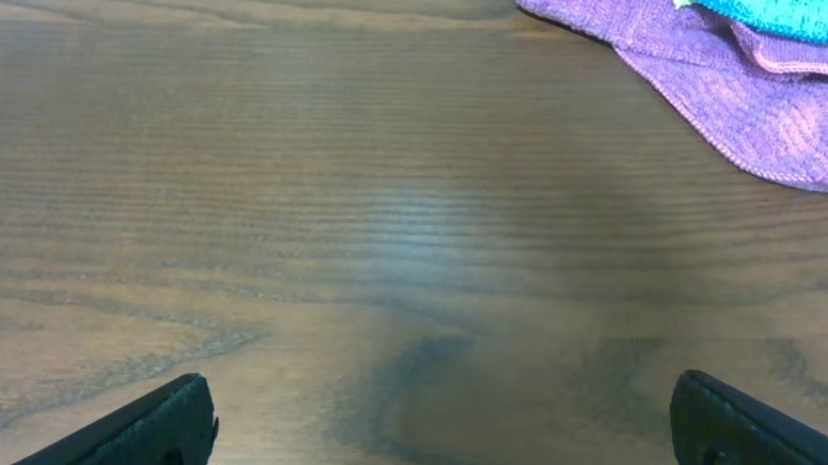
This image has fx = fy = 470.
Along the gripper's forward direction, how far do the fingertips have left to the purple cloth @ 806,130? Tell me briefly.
Looks like 17.3 centimeters.

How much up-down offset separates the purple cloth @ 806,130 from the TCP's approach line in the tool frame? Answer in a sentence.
Offset is 2.0 centimeters up.

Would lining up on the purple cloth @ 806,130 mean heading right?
yes

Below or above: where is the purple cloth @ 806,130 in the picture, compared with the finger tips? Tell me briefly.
In the picture, the purple cloth @ 806,130 is above the finger tips.

